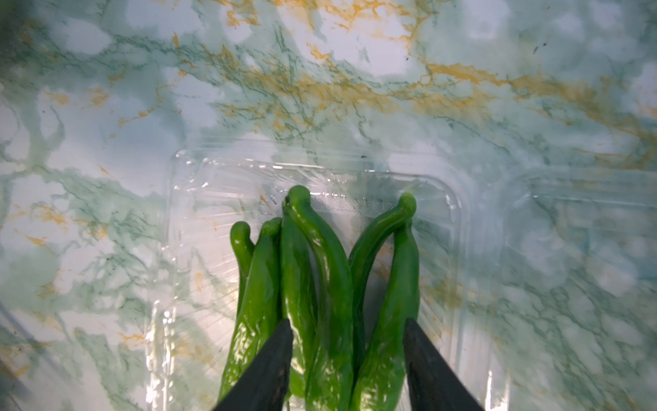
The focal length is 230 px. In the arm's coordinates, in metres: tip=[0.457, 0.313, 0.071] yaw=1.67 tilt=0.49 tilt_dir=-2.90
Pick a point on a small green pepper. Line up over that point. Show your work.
Small green pepper: at (297, 280)
Where the gripper would land: (343, 315)
Error right in the picture ≈ -0.025 m
Error up in the picture ≈ 0.012 m
Picture right, in the arm's axes = (cos(yaw), sin(yaw)) = (cos(1.67), sin(1.67)) = (-0.099, 0.995)
Picture up, in the arm's axes = (-sin(yaw), cos(yaw)) = (-0.995, -0.099)
Move = error right × picture right + error up × picture up = -0.025 × (-0.099, 0.995) + 0.012 × (-0.995, -0.099) = (-0.009, -0.026) m
New position = tip + move = (0.457, 0.313) + (-0.009, -0.026) = (0.448, 0.287) m
Length of the move = √((-0.009)² + (-0.026)²) = 0.028 m
Lined up to begin with (within 0.02 m)? 0.028 ≥ 0.02, so no
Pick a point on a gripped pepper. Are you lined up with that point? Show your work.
Gripped pepper: at (391, 220)
Where the gripper would land: (343, 315)
Error right in the picture ≈ 0.026 m
Error up in the picture ≈ 0.041 m
Picture right, in the arm's axes = (cos(yaw), sin(yaw)) = (cos(1.67), sin(1.67)) = (-0.099, 0.995)
Picture up, in the arm's axes = (-sin(yaw), cos(yaw)) = (-0.995, -0.099)
Move = error right × picture right + error up × picture up = 0.026 × (-0.099, 0.995) + 0.041 × (-0.995, -0.099) = (-0.043, 0.022) m
New position = tip + move = (0.457, 0.313) + (-0.043, 0.022) = (0.414, 0.335) m
Length of the move = √((-0.043)² + 0.022²) = 0.048 m
Lined up (within 0.02 m)? 0.048 ≥ 0.02, so no
